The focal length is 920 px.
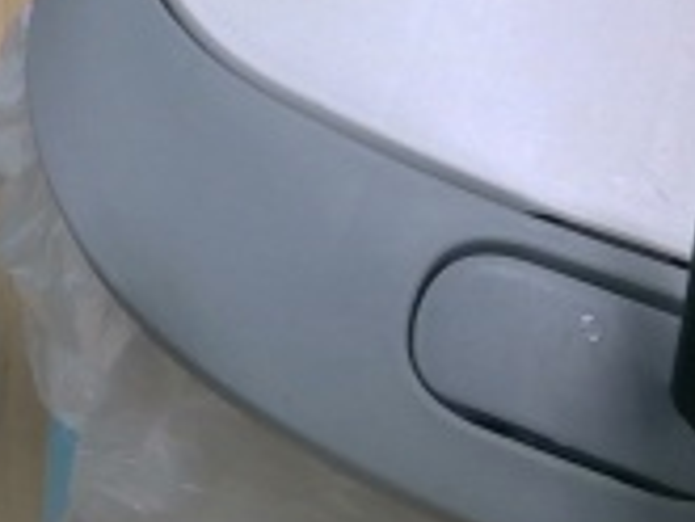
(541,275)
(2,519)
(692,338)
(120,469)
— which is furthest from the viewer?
(2,519)

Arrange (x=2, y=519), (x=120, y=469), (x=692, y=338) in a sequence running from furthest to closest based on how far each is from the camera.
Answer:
1. (x=2, y=519)
2. (x=120, y=469)
3. (x=692, y=338)

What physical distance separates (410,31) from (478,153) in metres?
0.021

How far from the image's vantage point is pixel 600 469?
106 millimetres

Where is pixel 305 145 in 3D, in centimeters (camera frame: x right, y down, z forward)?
(-0.6, -1.5, 11.6)

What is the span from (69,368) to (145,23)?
0.055 metres

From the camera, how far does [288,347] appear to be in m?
0.108

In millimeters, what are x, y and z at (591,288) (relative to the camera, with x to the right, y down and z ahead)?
(28, 3, 110)

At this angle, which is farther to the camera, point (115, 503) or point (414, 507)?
point (115, 503)

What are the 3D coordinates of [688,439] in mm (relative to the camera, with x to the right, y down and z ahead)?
(37, 19, 106)

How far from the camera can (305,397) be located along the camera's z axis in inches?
4.21

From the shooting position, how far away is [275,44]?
122 millimetres

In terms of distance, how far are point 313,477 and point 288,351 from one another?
2.7cm

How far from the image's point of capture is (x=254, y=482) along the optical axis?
5.12 inches

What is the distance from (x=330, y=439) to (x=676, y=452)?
3.8 centimetres

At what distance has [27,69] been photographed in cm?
12.7

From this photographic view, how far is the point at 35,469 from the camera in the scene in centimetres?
34.0

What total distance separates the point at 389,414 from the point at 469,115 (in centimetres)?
4.0

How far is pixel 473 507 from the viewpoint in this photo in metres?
0.104

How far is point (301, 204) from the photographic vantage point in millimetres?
113

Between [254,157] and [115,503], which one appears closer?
[254,157]

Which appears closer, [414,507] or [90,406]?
[414,507]
